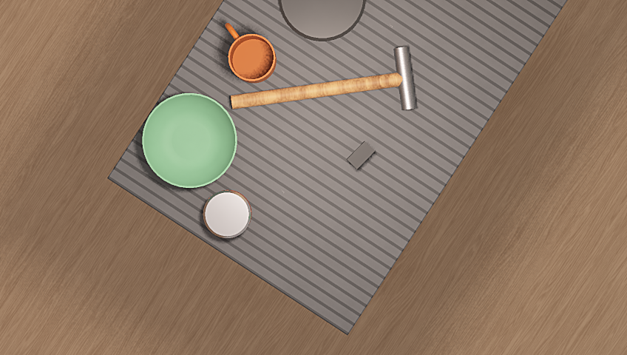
Prompt: Tell me the distance from the camera to the mug at [251, 57]. Tell me briefly.
Response: Depth: 2.88 m.

Prompt: Out of pixel [463, 235] and the can at [227, 214], which one is the farther away? Tell me briefly.
Response: Looks like pixel [463, 235].

Prompt: Depth to pixel [184, 51], please. Tell me briefly.
Response: Looks like 3.75 m.

Prompt: How do the bowl at [189, 140] and pixel [279, 345] compare, which is closer to the camera? Tell me briefly.
Response: Closer: the bowl at [189, 140]

Prompt: Check whether the distance from the camera to the hammer at [340, 87] is below 1 m.
Response: no

Prompt: How far into the scene is pixel [160, 88], counting from the camera? Tell me briefly.
Response: It's about 3.76 m away.

Prompt: Pixel [251, 99] is how far from the camera? Tell me briefly.
Response: About 2.86 m from the camera.

